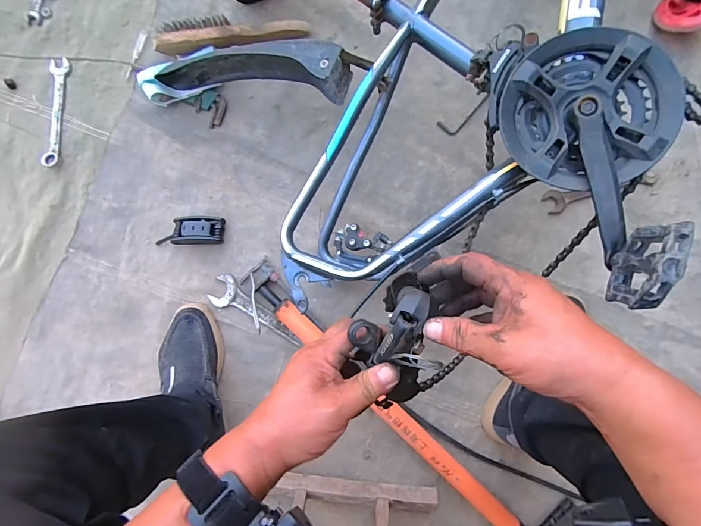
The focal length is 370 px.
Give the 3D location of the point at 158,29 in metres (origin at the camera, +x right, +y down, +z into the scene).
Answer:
(-0.318, -0.387, 0.607)

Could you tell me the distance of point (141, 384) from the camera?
65.6 cm

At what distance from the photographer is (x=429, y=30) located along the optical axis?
495 millimetres

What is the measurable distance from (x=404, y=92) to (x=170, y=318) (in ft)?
1.889

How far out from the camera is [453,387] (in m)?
0.645

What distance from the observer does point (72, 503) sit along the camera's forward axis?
1.009 ft

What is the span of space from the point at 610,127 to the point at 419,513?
2.102ft

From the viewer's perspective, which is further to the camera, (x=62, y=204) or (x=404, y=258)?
(x=62, y=204)

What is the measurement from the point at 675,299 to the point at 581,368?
571 mm

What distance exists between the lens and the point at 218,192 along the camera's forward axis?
2.118ft

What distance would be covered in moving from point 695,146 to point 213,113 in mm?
835

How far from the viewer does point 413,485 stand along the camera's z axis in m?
0.633

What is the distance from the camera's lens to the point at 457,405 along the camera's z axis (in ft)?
2.100

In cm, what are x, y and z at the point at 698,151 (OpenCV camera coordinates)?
(60.1, -19.3, 63.3)

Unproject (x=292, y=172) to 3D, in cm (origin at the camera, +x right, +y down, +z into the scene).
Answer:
(-10.2, -15.9, 64.1)

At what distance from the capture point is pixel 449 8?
637 mm

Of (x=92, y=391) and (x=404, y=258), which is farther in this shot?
(x=92, y=391)

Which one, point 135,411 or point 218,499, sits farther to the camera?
point 135,411

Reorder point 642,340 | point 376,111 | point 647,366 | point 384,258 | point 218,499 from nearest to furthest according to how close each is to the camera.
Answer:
point 647,366
point 218,499
point 384,258
point 376,111
point 642,340

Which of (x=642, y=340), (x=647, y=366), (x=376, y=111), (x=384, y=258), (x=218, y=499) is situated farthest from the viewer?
(x=642, y=340)

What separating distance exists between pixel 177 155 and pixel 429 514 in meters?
0.762

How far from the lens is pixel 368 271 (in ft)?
1.442

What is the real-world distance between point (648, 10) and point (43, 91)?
105.2 centimetres
